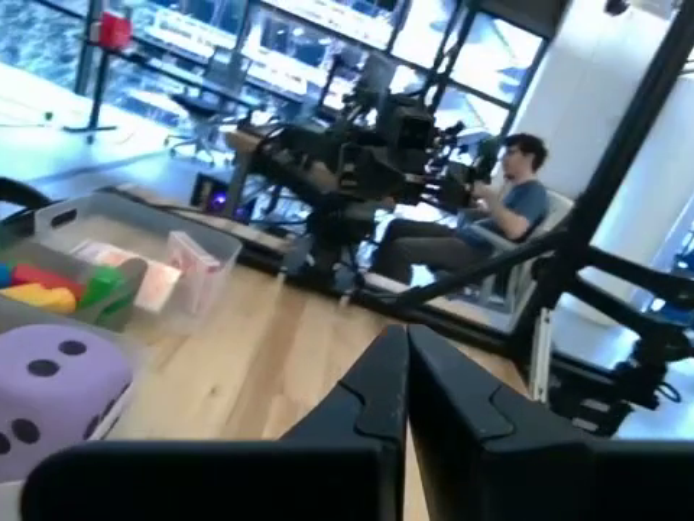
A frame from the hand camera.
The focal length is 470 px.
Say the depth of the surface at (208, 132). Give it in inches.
roughly 184.4 in
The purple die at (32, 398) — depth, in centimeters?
roughly 27.2 cm
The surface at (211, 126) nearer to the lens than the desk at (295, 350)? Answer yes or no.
no
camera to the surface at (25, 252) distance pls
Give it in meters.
roughly 0.480 m
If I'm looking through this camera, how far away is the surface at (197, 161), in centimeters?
roughly 464.4 cm
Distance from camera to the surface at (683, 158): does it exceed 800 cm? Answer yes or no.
no
